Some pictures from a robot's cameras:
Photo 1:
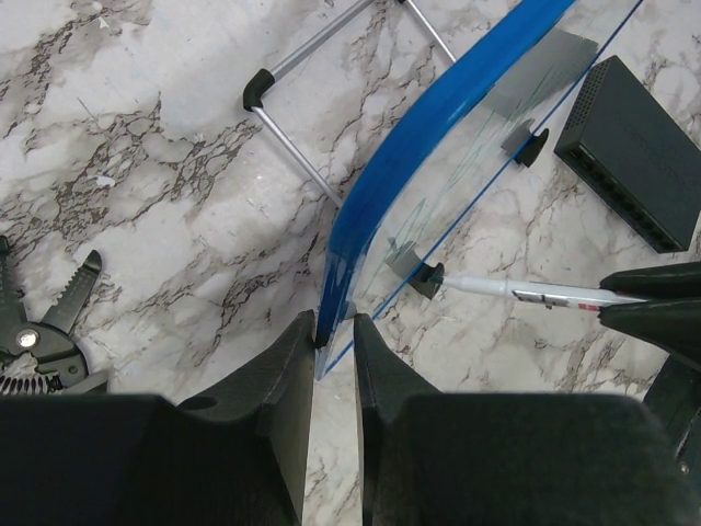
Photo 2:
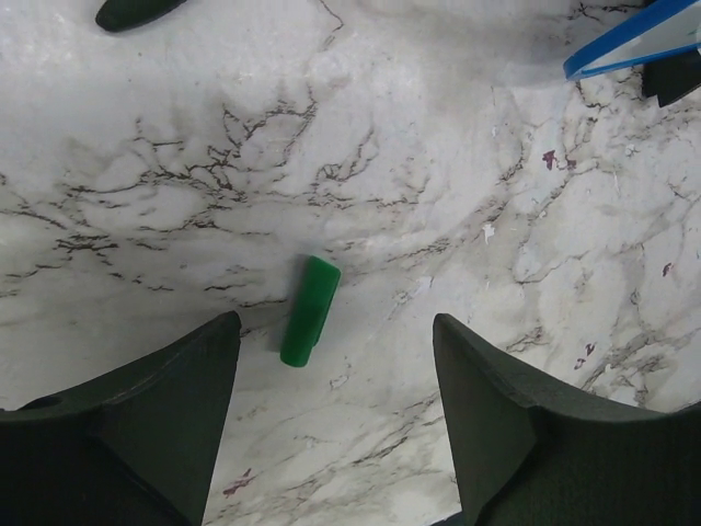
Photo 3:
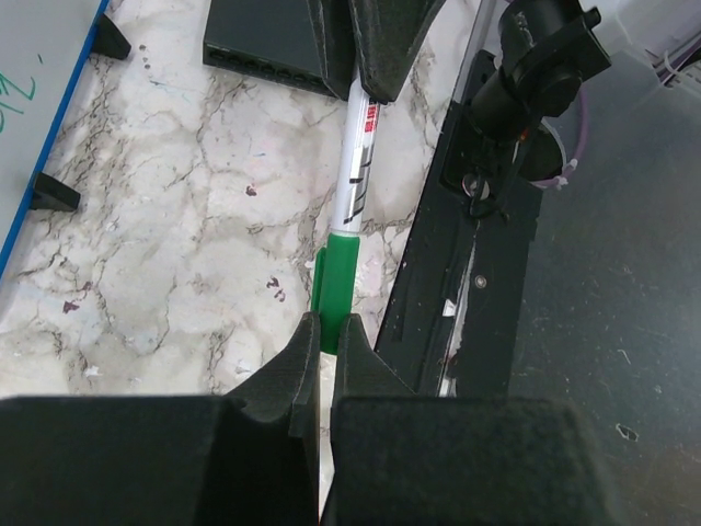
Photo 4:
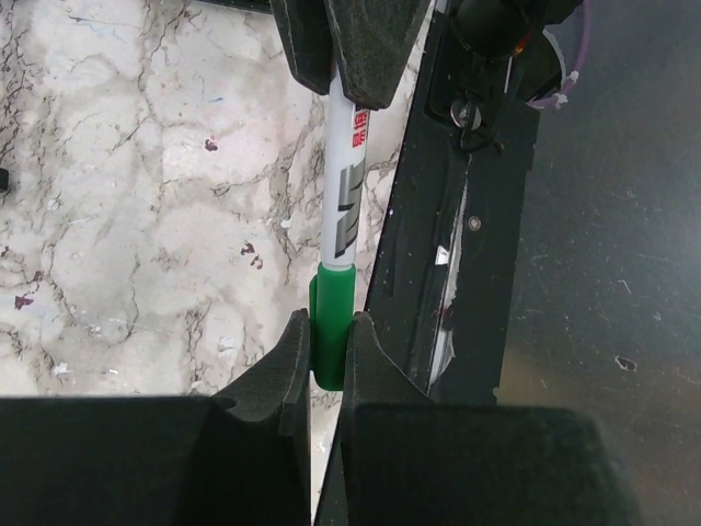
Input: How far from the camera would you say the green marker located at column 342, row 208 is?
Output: The camera is 11.1 centimetres from the green marker located at column 342, row 208.
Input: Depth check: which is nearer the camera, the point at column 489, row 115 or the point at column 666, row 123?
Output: The point at column 489, row 115, by the look of it.
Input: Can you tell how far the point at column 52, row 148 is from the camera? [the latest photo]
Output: About 27.1 centimetres from the camera.
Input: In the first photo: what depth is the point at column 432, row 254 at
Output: The camera is 30.0 centimetres from the point at column 432, row 254.
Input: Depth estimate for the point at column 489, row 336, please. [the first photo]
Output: It's 31.5 centimetres away.
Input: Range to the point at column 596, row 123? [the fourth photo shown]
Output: About 43.6 centimetres.
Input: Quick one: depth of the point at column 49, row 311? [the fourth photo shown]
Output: It's about 25.6 centimetres away.
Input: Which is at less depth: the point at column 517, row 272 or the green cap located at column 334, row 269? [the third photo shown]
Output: I'd say the green cap located at column 334, row 269.
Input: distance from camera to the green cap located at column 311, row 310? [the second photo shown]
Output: Roughly 15.6 centimetres from the viewpoint.
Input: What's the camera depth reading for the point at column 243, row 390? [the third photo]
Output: Maybe 8.2 centimetres.
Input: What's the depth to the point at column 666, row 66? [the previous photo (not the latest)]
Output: The depth is 62.3 centimetres.
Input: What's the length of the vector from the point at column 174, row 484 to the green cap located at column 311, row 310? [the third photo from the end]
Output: It's about 7.3 centimetres.
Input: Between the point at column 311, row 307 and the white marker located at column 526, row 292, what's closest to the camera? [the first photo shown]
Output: The white marker located at column 526, row 292 is nearer the lens.
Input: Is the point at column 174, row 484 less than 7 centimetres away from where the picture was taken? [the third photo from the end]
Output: no
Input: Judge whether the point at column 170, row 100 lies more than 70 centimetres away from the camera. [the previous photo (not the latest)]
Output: no
